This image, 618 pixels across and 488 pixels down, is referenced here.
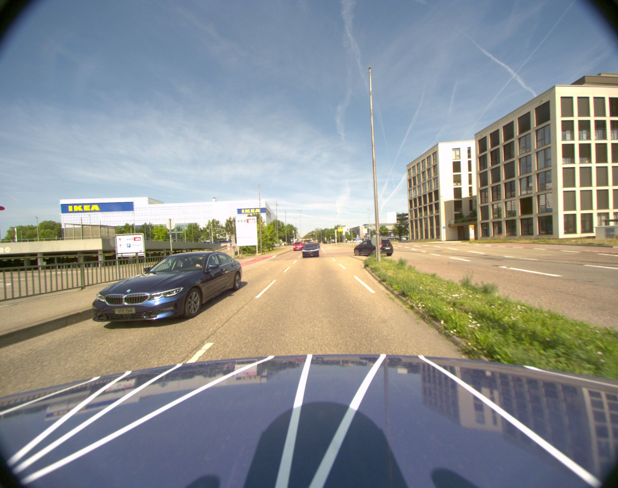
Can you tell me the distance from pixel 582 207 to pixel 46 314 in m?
55.9

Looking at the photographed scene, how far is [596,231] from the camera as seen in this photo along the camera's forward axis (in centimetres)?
2756

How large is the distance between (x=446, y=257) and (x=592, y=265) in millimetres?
7245

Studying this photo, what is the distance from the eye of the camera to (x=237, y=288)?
7.69 metres

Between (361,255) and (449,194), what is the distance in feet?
167

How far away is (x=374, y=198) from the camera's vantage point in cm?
1263

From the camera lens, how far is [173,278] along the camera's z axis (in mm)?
5370

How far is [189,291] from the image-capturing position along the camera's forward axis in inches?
186

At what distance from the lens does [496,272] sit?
9.52m

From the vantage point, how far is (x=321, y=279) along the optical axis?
9544 millimetres

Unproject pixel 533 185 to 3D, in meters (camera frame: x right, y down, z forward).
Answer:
(37.01, -10.01, 35.97)

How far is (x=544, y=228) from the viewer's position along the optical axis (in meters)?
34.9

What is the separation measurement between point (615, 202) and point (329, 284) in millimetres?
53282

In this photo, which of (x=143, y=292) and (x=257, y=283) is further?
(x=257, y=283)

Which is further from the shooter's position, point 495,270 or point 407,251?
point 407,251

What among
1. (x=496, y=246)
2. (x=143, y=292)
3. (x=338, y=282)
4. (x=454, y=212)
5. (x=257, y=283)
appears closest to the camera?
(x=143, y=292)

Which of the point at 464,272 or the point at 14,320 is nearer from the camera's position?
the point at 14,320

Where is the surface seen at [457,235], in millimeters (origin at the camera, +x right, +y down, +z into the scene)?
(39842, -3042, 58546)

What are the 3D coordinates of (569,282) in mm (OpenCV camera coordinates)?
(8533, 1196, 7135)

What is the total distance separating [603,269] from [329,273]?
12.0m

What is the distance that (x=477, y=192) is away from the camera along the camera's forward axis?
46893 millimetres

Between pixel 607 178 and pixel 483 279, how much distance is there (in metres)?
48.0

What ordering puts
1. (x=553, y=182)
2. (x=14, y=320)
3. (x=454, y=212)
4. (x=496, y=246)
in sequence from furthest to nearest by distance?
(x=454, y=212) → (x=553, y=182) → (x=496, y=246) → (x=14, y=320)
